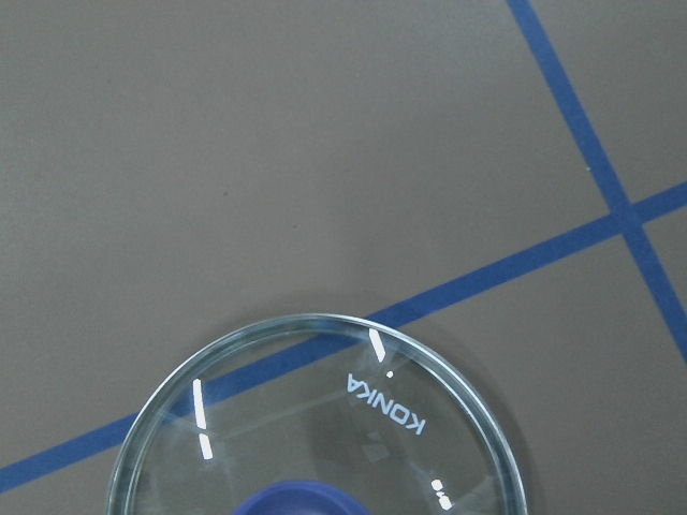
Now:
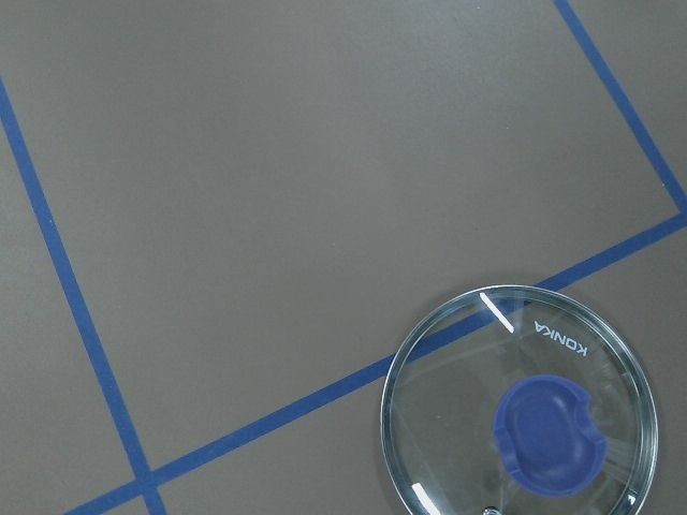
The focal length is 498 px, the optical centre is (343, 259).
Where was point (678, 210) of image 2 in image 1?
[608, 210]
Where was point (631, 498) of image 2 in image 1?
out of view
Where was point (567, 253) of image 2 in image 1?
[425, 269]
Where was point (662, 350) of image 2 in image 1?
[560, 427]
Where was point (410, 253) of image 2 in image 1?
[190, 258]
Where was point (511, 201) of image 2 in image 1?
[349, 186]
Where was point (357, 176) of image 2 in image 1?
[127, 141]
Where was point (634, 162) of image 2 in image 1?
[546, 133]
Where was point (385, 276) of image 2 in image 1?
[150, 290]
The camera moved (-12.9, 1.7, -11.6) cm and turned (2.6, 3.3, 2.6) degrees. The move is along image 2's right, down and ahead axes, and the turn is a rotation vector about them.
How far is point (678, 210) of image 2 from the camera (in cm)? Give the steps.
Match in image 1: (608, 210)
Lens distortion: small
With the camera's turn undone = (608, 210) rotated by (-2.6, -3.3, -2.6) degrees = (569, 223)
Disparity in x = 569 - 678 = -109 px
Pixels from centre = 569 - 343 = 226 px
Depth = (focal length * move right - pixels from centre * move ahead) / disparity = (498 * (-12.9) - 226 * (-11.6)) / (-109) = (-6424.2 - (-2621.6)) / (-109) = -3802.6 / (-109) = 34.9 cm
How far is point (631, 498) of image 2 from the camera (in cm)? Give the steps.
Match in image 1: out of view, so can't triangulate
Depth ≈ 31.3 cm
